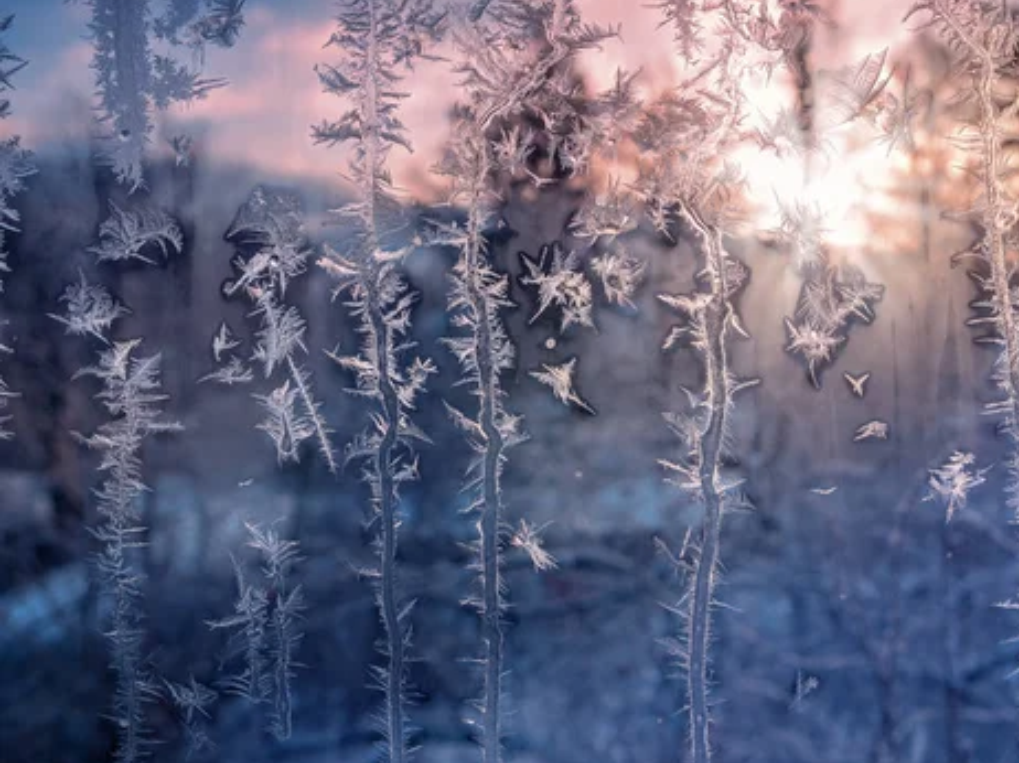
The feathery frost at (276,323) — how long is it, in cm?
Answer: 4.1
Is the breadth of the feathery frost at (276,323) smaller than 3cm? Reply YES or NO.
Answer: YES
